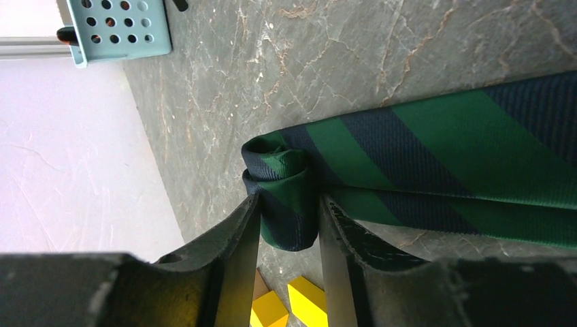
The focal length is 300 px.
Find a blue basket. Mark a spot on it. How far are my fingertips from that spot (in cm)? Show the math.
Where the fingertips would meet: at (289, 201), depth: about 14.9 cm
Blue basket: at (121, 27), depth: about 27.9 cm
Ahead = object depth - fingertip depth = 27.9 - 14.9 = 13.0 cm
Right of the fingertips: about -16.3 cm
Down from the fingertips: about -15.0 cm
Distance = sqrt(ahead^2 + right^2 + down^2) = sqrt(13.0^2 + (-16.3)^2 + (-15.0)^2) = 25.7 cm
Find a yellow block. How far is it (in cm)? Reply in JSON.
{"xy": [307, 299], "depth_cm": 18.8}
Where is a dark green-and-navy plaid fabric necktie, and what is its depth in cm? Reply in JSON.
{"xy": [453, 163], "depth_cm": 9.4}
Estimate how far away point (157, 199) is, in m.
0.641
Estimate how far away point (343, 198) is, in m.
0.141
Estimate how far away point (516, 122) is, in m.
0.078
